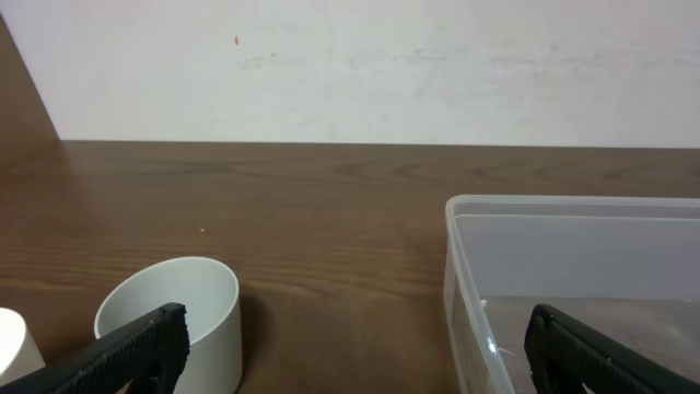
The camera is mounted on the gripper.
Is it left or right that the pale white cup seen at (190, 280) needs to move in order to be horizontally centred in the image? -> right
Based on this photo, does the end effector appear right of the container seen at (594, 256)? True or false? -> False.
